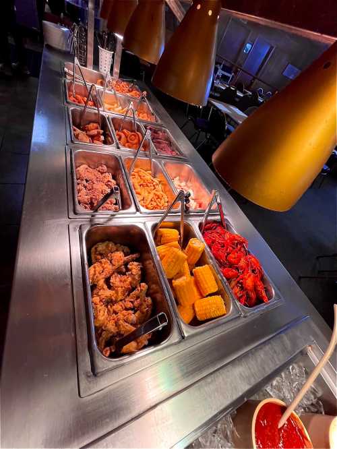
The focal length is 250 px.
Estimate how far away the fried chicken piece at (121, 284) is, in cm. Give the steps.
Edge pixels: (117, 273), (117, 300)
True span ≈ 6.9 cm
Apparent span = 300 - 273 = 27 px
Distance = focal length · true span / apparent span = 250 · 6.9 / 27 = 63.9 cm
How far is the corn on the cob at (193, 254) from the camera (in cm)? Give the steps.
Edge pixels: (200, 240), (188, 264)
True span ≈ 7.7 cm
Apparent span = √((200 - 188)² + (264 - 240)²) = 27 px
Distance = focal length · true span / apparent span = 250 · 7.7 / 27 = 71.3 cm
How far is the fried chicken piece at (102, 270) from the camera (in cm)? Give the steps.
Edge pixels: (88, 277), (112, 264)
True span ≈ 6.6 cm
Apparent span = √((112 - 88)² + (277 - 264)²) = 27 px
Distance = focal length · true span / apparent span = 250 · 6.6 / 27 = 61.1 cm
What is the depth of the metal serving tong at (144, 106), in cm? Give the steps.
Edge pixels: (142, 92), (153, 121)
True span ≈ 18.3 cm
Apparent span = √((153 - 142)² + (121 - 92)²) = 31 px
Distance = focal length · true span / apparent span = 250 · 18.3 / 31 = 147.6 cm
